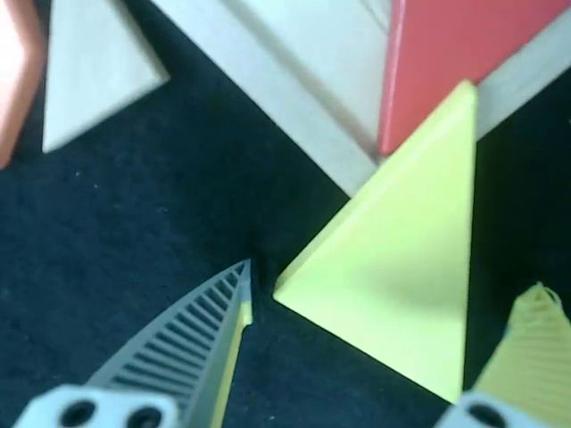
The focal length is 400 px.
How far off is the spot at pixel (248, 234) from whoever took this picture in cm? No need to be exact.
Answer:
11 centimeters
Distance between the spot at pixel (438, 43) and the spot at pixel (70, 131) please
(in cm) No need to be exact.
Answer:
8 centimeters
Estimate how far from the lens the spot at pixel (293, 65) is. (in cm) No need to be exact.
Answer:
9 centimeters
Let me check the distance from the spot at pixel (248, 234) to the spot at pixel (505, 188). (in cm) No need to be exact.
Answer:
7 centimeters
